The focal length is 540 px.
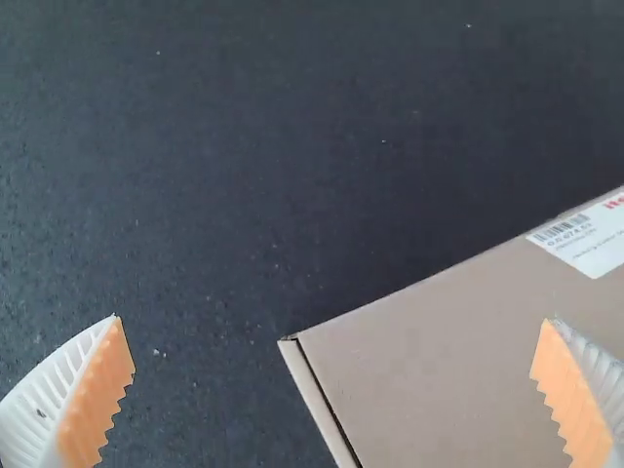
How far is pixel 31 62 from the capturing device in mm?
288

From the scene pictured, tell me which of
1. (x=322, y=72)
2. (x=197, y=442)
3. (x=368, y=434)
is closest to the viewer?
(x=368, y=434)

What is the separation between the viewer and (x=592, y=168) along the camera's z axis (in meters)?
0.305

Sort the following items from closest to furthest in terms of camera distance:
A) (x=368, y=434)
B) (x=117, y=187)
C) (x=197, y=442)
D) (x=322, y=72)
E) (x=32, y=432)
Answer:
(x=32, y=432) < (x=368, y=434) < (x=197, y=442) < (x=117, y=187) < (x=322, y=72)

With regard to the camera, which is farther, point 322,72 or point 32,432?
point 322,72

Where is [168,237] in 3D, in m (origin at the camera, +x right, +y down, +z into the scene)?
(-0.089, -0.003, 0.274)

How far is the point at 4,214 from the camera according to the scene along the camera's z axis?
0.876 feet

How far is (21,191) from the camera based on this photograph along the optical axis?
271mm

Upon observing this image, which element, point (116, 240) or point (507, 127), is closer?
point (116, 240)

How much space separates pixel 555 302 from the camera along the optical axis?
0.186m

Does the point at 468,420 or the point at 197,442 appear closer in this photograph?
the point at 468,420

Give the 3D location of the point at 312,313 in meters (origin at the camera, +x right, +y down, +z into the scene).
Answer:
(-0.012, 0.035, 0.273)

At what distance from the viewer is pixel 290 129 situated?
0.292m

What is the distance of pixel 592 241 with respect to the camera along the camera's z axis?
196 mm

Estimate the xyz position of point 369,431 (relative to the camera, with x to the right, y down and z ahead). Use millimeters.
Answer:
(11, 64, 173)

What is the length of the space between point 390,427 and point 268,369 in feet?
0.350

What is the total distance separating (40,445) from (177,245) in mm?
200

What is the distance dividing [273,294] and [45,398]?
0.185 meters

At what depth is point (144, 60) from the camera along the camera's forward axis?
0.294 metres

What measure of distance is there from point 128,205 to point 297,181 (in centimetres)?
9.5

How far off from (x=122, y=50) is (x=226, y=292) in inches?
6.63

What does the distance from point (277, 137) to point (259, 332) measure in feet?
0.346

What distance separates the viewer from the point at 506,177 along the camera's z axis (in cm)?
29.7
